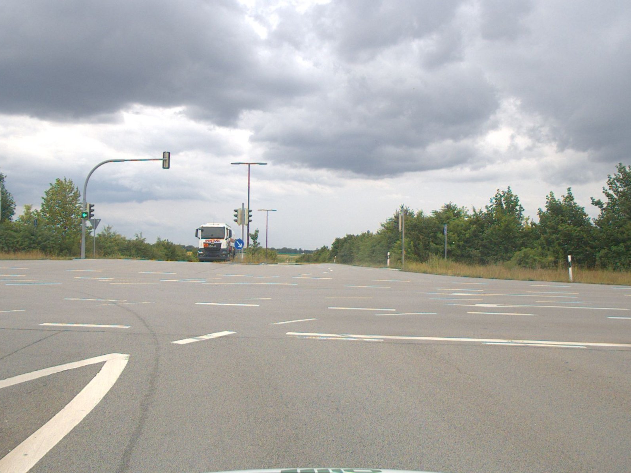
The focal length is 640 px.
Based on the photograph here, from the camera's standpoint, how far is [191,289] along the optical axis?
57.4 feet

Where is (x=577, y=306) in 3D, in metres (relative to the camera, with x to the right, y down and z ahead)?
(6.35, 1.62, 15.63)

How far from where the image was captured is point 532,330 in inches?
440

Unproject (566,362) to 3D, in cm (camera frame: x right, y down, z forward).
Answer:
(326, 156, 836)

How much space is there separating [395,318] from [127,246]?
149ft

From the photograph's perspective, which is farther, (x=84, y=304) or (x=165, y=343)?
(x=84, y=304)

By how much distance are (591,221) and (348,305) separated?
32461 millimetres

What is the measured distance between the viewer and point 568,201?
4136cm

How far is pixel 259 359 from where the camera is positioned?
7.87 m

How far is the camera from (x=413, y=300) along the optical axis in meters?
16.1

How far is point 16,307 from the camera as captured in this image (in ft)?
40.7

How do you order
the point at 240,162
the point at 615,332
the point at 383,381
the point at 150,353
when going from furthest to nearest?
the point at 240,162, the point at 615,332, the point at 150,353, the point at 383,381

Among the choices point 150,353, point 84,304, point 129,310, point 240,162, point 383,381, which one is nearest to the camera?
point 383,381

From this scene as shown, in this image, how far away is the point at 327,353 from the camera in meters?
8.47

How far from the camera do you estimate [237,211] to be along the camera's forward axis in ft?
130

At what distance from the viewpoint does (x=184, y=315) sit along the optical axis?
1192 cm

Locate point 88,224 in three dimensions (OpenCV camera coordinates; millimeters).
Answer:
(-17256, -898, 47820)

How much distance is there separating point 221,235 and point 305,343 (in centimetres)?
4437

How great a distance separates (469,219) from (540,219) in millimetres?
4753

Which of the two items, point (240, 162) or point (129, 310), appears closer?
point (129, 310)

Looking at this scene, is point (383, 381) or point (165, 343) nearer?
point (383, 381)

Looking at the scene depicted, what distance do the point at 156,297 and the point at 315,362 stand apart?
8130 mm

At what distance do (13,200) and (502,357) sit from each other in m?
41.8
